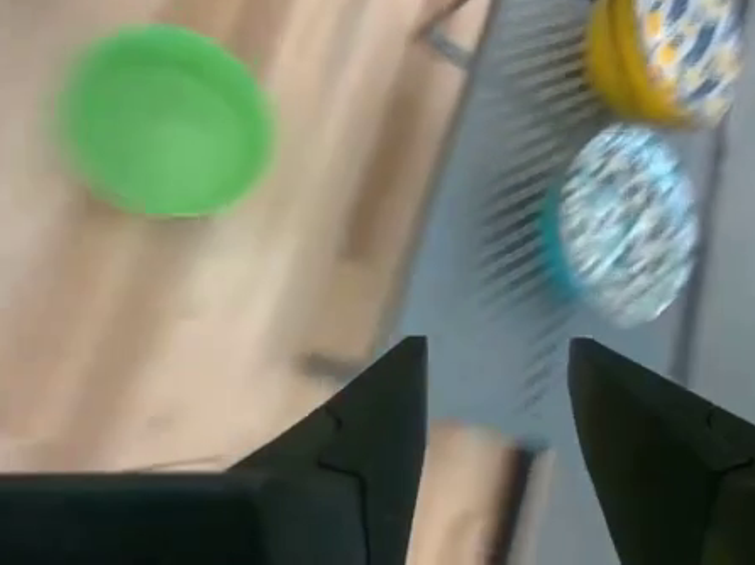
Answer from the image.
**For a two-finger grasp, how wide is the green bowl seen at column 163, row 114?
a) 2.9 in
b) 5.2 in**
b

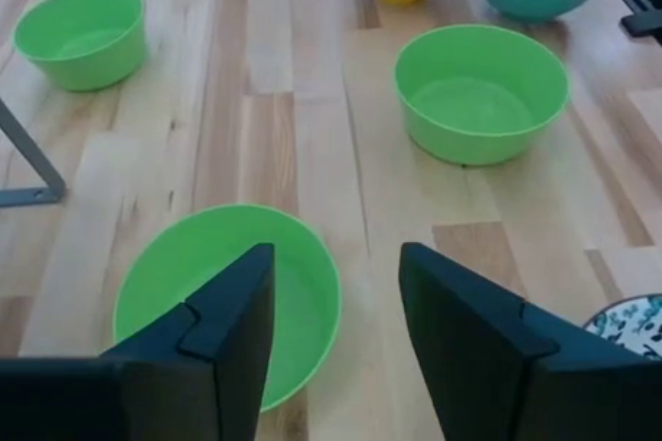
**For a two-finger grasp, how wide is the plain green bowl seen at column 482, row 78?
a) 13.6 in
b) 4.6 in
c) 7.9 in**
b

